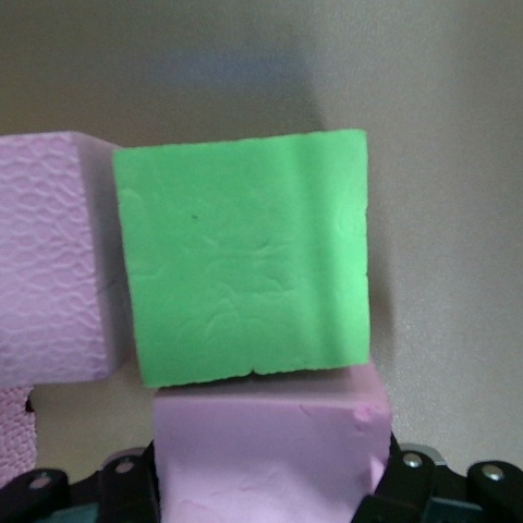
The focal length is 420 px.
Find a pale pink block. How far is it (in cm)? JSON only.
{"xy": [279, 447], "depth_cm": 10.6}
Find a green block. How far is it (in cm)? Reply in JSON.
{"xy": [243, 231], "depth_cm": 10.2}
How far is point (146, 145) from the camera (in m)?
0.155
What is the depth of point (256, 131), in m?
0.156
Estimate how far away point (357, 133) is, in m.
0.099
